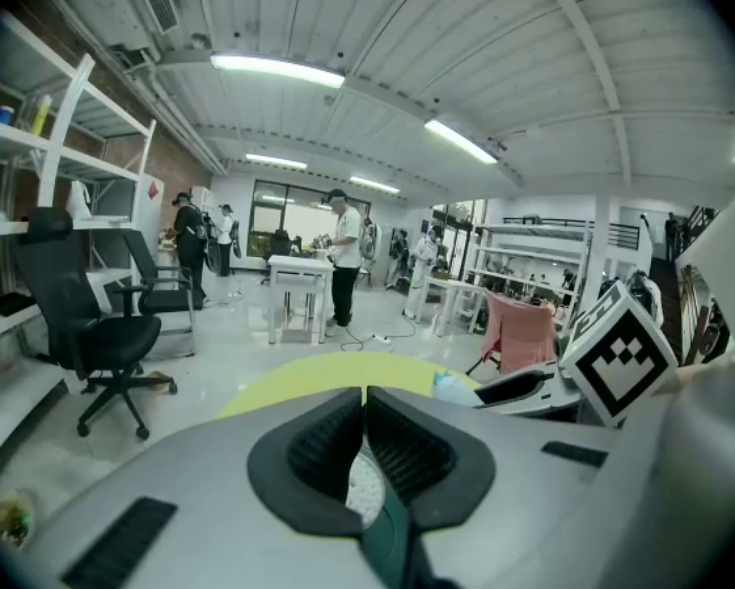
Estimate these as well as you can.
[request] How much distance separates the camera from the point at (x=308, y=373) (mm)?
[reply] Approx. 420 mm
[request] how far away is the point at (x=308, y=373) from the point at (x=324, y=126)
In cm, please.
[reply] Approx. 397.1 cm
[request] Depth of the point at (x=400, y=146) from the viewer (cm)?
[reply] Approx. 319.4 cm
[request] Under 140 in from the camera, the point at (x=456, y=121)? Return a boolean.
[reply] True
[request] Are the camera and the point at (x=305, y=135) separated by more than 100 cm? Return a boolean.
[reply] True
